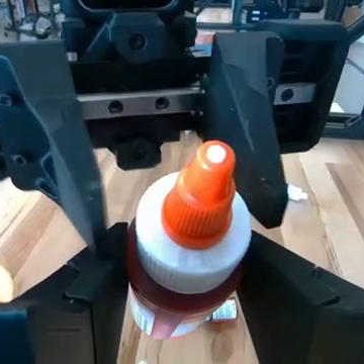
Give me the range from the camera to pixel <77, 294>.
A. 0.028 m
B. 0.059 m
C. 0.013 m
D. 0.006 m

B

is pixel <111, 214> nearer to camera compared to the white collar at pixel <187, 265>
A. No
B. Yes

A

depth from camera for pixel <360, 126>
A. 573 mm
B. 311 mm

A

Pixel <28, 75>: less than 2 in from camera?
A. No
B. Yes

A

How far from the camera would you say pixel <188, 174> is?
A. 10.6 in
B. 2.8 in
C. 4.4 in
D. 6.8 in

B

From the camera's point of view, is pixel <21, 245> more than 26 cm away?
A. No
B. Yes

B

